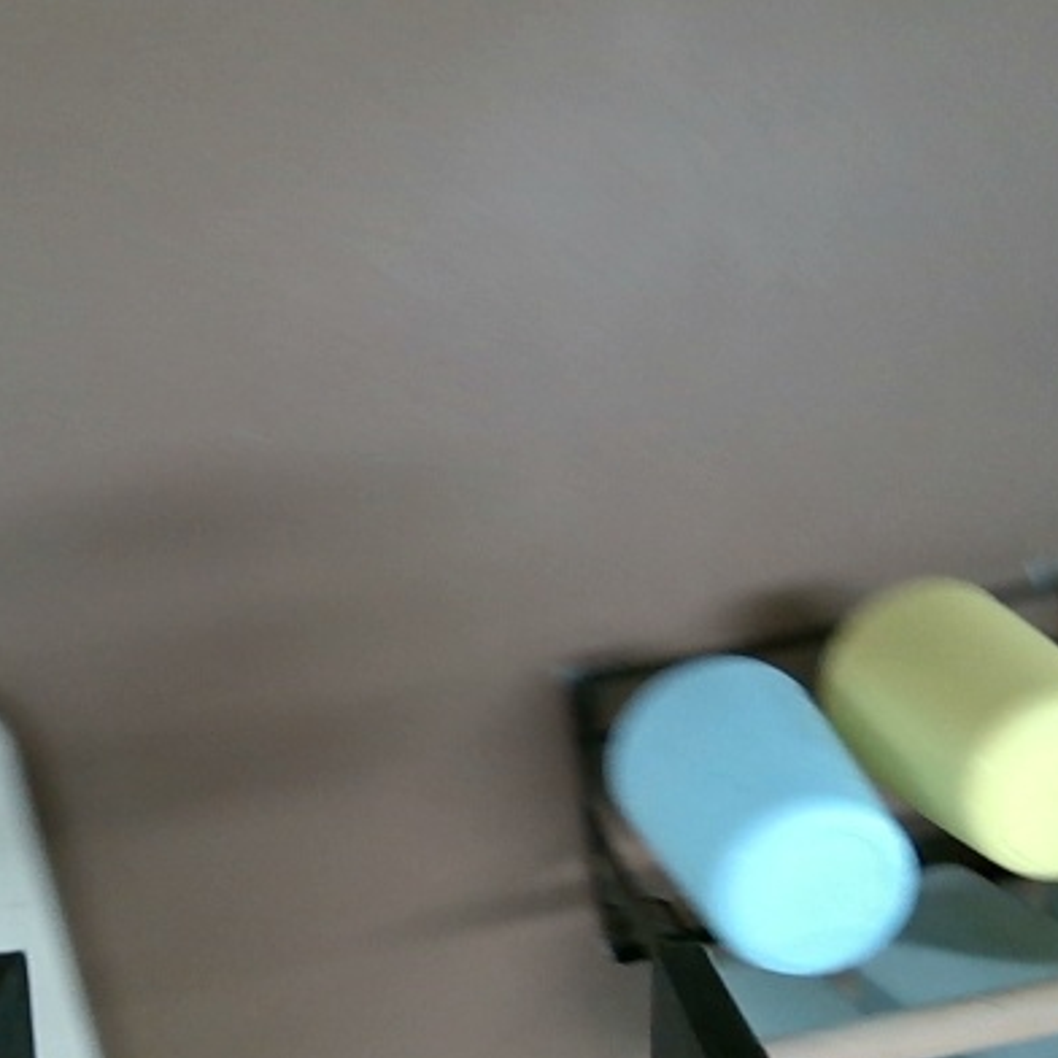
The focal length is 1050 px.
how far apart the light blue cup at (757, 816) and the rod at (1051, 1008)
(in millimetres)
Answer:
approx. 92 mm
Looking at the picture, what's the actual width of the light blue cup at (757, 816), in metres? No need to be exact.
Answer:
approx. 0.07 m
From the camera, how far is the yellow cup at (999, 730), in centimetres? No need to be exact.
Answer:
approx. 29 cm
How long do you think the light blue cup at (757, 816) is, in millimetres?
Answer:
approx. 111 mm
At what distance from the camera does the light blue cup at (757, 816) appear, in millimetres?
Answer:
approx. 294 mm
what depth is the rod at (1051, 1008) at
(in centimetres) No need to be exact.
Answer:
approx. 28 cm
